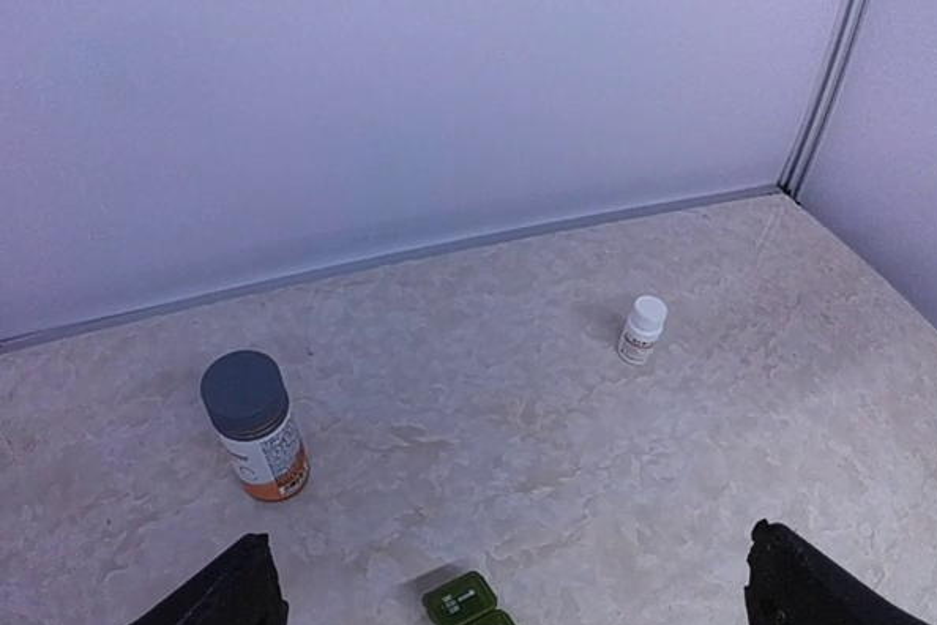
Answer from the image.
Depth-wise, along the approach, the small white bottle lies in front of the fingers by 13.5 inches.
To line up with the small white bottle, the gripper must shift right.
